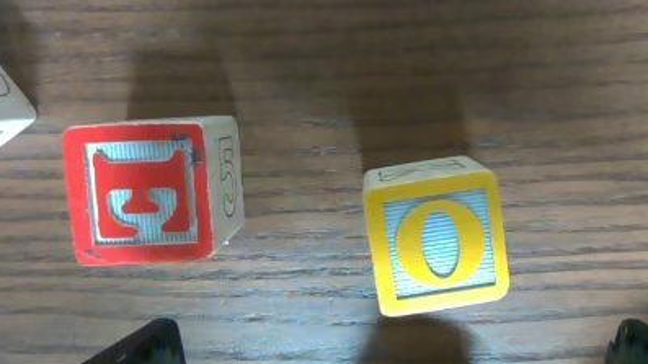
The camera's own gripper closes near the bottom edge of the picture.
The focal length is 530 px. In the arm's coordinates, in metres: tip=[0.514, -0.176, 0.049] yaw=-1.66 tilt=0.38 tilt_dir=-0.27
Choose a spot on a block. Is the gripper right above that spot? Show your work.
Block: pixel (430, 198)
Going straight down, the gripper lands at: (381, 309)
Gap right in the image ≈ 0.011 m
Gap up in the image ≈ 0.025 m
Image right, in the arm's axes = (cos(yaw), sin(yaw)) = (cos(-1.66), sin(-1.66)) = (-0.089, -0.996)
Image up, in the arm's axes = (-sin(yaw), cos(yaw)) = (0.996, -0.089)
Move = gap right × image right + gap up × image up = 0.011 × (-0.089, -0.996) + 0.025 × (0.996, -0.089) = (0.024, -0.013) m
New position = tip + move = (0.514, -0.176) + (0.024, -0.013) = (0.538, -0.189) m
Length of the move = √(0.024² + (-0.013)²) = 0.027 m
Lined up (within 0.02 m)? 0.027 ≥ 0.02, so no
